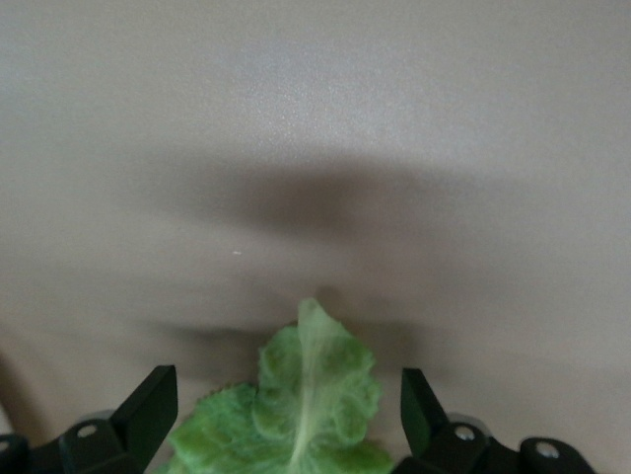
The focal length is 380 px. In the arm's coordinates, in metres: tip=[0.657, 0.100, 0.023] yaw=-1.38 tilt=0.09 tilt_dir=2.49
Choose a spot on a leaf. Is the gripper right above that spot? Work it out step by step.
Leaf: pixel (312, 410)
Where the gripper would land: (297, 356)
Gap right in the picture ~ 0.006 m
Gap up in the picture ~ -0.027 m
Picture right, in the arm's axes = (cos(yaw), sin(yaw)) = (cos(-1.38), sin(-1.38)) = (0.190, -0.982)
Picture up, in the arm's axes = (-sin(yaw), cos(yaw)) = (0.982, 0.190)
Move = gap right * picture right + gap up * picture up = 0.006 * (0.190, -0.982) + (-0.027) * (0.982, 0.190) = (-0.025, -0.011) m
Goal = tip + move = (0.657, 0.100) + (-0.025, -0.011) = (0.632, 0.089) m
Length of the move = sqrt((-0.025)**2 + (-0.011)**2) = 0.027 m
Lined up (within 0.02 m)? 0.027 >= 0.02, so no
